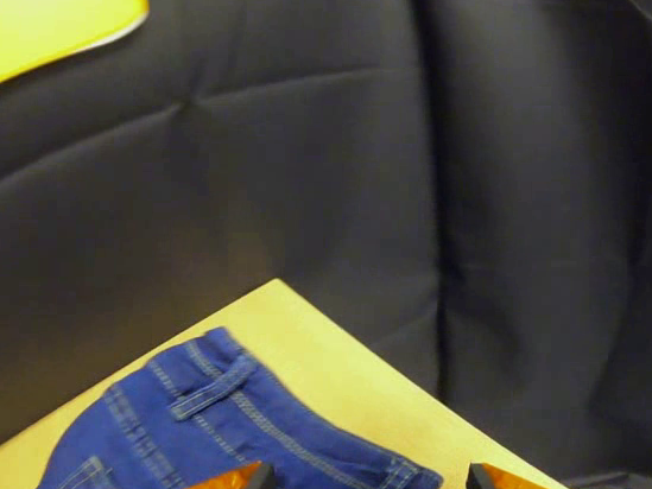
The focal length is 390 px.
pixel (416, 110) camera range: 40 cm
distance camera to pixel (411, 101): 39 cm
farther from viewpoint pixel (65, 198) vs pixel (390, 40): Pixel (390, 40)
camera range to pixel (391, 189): 44 cm
